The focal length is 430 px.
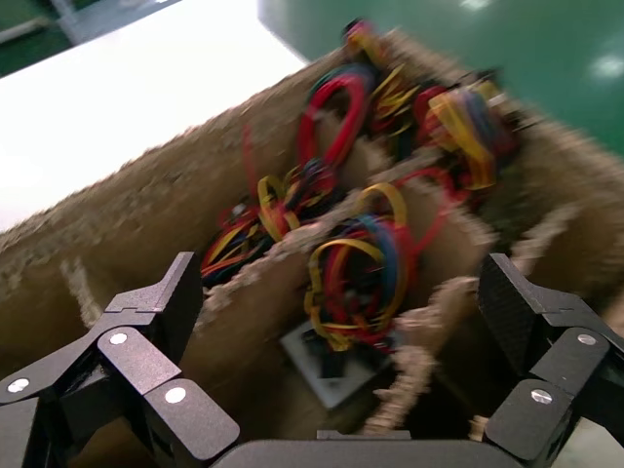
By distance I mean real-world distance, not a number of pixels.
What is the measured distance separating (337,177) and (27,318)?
0.234 m

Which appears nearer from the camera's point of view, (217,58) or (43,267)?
(43,267)

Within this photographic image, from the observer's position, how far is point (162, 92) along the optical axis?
70.9cm

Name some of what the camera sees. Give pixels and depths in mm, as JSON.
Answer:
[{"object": "grey metal power supply", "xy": [334, 365], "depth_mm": 337}]

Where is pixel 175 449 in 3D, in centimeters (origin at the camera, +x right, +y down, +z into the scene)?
(-2.4, 3.8, 7.4)

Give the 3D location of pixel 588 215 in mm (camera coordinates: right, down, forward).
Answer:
(168, -11, 257)

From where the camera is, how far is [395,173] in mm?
283

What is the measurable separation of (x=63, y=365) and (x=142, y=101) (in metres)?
0.697

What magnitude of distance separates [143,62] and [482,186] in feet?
2.304

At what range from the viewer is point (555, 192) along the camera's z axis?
0.266m

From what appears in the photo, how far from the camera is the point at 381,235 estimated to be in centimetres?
26.9

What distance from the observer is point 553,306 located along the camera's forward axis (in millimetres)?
113

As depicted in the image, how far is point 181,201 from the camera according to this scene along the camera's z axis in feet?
0.977

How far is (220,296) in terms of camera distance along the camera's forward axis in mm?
259

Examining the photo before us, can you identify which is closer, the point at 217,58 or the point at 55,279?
the point at 55,279

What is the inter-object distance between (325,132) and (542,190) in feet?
0.493

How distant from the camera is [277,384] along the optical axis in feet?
1.143

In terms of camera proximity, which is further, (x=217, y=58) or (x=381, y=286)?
(x=217, y=58)
